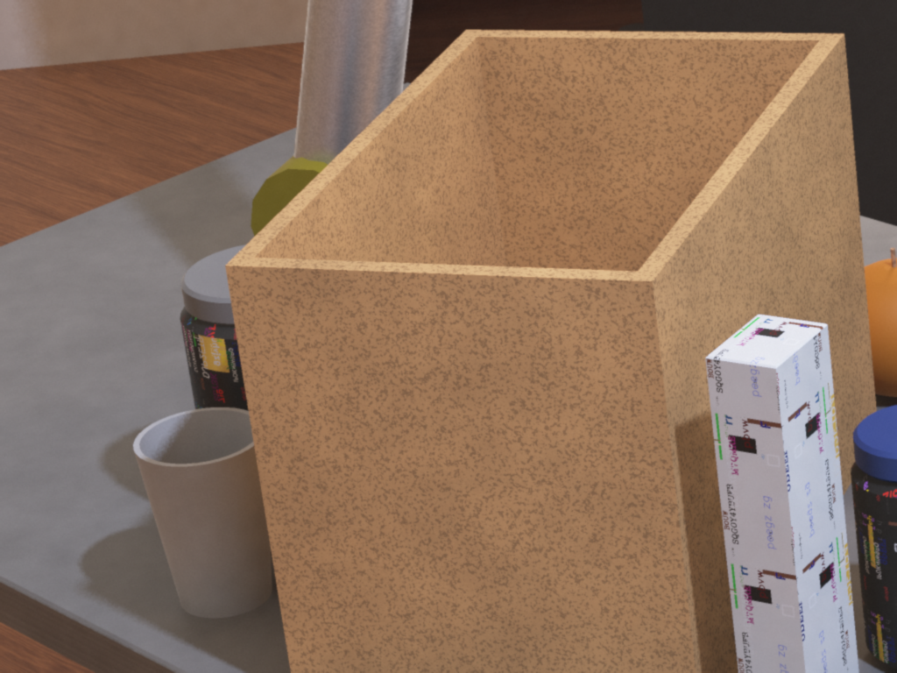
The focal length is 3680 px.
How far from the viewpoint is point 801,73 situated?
1.762m

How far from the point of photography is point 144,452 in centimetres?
179.4

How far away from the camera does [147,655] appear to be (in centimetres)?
177.7

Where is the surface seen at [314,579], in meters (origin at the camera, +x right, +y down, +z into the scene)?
(-0.062, 0.111, 1.685)

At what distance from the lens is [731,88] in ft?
6.000

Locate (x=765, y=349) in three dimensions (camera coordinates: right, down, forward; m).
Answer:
(0.133, 0.005, 1.550)

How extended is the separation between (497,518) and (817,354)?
170 millimetres

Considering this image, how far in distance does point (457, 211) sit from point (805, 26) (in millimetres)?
690

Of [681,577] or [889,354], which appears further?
[889,354]

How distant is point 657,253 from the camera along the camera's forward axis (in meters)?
1.581

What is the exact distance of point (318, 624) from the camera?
1.695 metres

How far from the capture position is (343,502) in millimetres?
1661

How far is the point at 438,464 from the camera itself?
1633mm

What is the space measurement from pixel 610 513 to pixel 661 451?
0.136ft

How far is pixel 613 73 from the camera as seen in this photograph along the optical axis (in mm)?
1849

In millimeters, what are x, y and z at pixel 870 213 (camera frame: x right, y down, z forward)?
(287, -84, 2502)

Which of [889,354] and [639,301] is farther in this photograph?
[889,354]

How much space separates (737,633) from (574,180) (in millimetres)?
355

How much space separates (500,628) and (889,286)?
0.353 metres

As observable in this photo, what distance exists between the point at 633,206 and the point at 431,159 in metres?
0.120
